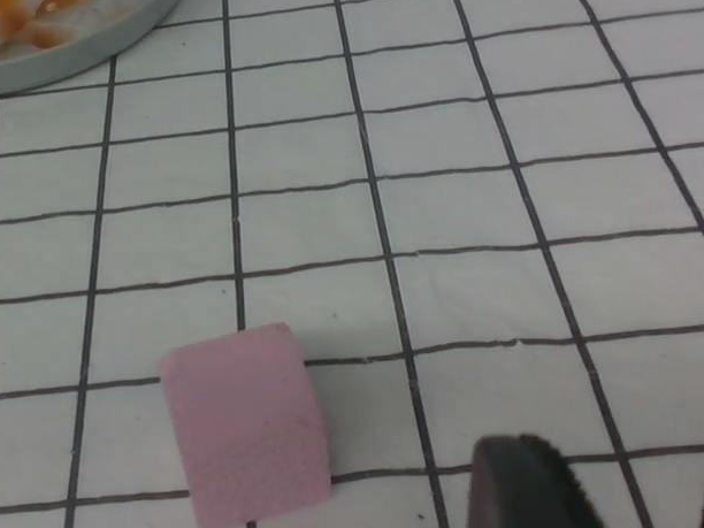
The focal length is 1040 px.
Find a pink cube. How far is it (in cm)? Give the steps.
Location: (237, 382)
Edge pixels: (225, 335), (270, 515)
Size in the image = √((270 − 225)² + (515 − 335)²) = 186 px
Actual size ≈ 4.7 cm
Depth = focal length × actual size / size in the image = 1040 × 4.7 / 186 = 26.3 cm
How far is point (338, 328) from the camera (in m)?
0.313
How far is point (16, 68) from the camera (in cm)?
41.6
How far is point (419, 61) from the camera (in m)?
0.408
